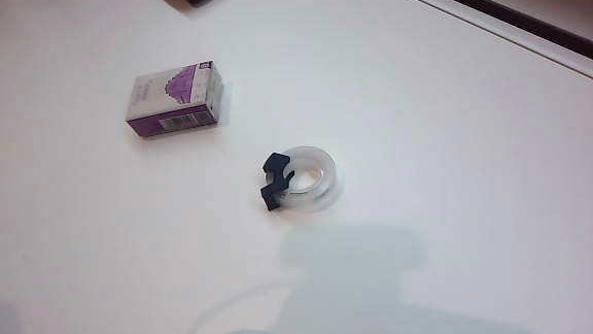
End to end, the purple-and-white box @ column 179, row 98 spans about 3.2 inches.
